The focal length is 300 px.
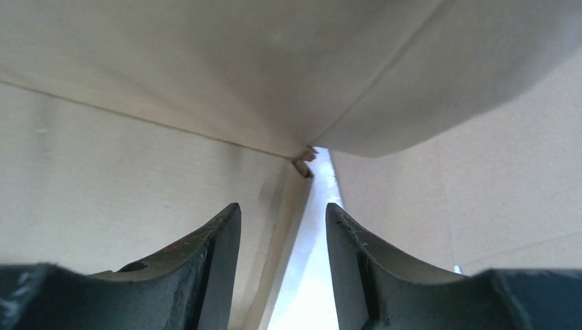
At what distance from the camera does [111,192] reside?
6.56 inches

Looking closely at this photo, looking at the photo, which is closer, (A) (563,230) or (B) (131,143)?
(B) (131,143)

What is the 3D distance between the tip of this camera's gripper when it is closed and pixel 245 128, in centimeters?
4.7

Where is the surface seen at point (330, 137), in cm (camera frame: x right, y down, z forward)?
(2.2, -1.6, 16.4)

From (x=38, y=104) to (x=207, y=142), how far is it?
89 mm

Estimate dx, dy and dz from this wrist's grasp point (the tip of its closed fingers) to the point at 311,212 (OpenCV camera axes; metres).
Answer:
(0.016, 0.007, 0.028)

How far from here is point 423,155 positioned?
0.560 feet

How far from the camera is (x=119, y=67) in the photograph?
148 millimetres

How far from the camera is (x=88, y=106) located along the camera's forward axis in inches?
6.09

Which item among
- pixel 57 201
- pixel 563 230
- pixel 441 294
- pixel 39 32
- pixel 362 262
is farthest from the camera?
pixel 563 230

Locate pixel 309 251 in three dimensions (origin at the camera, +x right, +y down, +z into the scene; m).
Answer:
(0.012, 0.052, 0.184)

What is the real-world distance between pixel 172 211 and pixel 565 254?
25.2 cm

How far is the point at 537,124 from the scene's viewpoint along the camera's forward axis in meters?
0.170

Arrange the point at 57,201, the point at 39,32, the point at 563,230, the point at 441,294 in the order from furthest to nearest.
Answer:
1. the point at 563,230
2. the point at 57,201
3. the point at 39,32
4. the point at 441,294

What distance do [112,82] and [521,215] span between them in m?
0.249

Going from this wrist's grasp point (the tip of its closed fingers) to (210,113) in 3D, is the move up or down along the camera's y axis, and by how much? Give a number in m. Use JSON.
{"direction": "up", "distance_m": 0.049}

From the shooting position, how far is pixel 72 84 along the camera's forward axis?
0.151 metres

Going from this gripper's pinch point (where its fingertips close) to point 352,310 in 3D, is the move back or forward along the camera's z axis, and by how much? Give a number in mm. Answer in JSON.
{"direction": "back", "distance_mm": 60}

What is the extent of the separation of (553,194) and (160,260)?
8.77 inches

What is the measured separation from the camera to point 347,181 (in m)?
0.172

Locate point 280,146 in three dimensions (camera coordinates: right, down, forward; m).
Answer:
(-0.006, -0.012, 0.165)

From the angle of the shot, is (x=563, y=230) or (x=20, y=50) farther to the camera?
(x=563, y=230)

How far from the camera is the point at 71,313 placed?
37mm

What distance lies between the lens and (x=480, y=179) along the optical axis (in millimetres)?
177

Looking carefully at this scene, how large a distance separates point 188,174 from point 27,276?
0.451ft

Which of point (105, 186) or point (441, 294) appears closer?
point (441, 294)

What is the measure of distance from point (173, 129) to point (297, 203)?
80 millimetres
